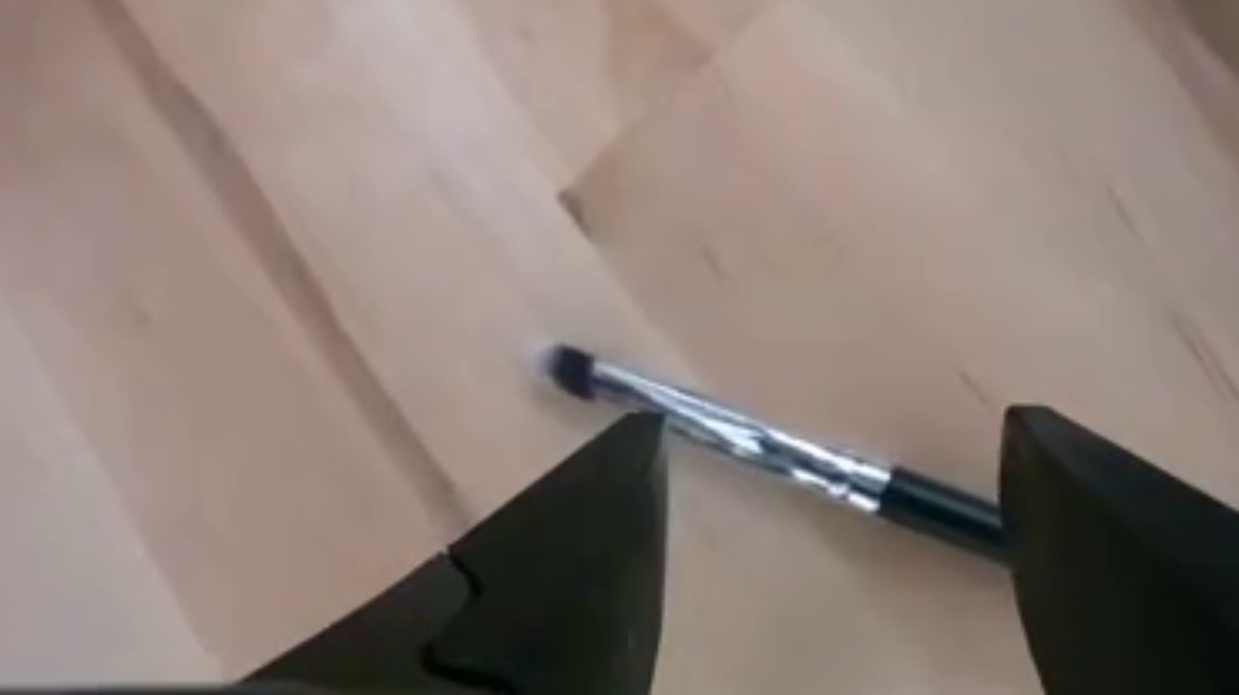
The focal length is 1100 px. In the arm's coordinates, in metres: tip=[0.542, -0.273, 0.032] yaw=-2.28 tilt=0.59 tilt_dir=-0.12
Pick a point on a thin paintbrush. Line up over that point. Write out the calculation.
Thin paintbrush: at (767, 451)
Spot straight below the gripper: (920, 469)
Offset right in the picture ≈ -0.020 m
Offset up in the picture ≈ 0.002 m
Picture right, in the arm's axes = (cos(yaw), sin(yaw)) = (cos(-2.28), sin(-2.28)) = (-0.651, -0.759)
Picture up, in the arm's axes = (-sin(yaw), cos(yaw)) = (0.759, -0.651)
Move = offset right × picture right + offset up × picture up = -0.020 × (-0.651, -0.759) + 0.002 × (0.759, -0.651) = (0.015, 0.014) m
New position = tip + move = (0.542, -0.273) + (0.015, 0.014) = (0.557, -0.259) m
Distance to move = √(0.015² + 0.014²) = 0.021 m
Lined up before the move (within 0.02 m)? 0.021 ≥ 0.02, so no
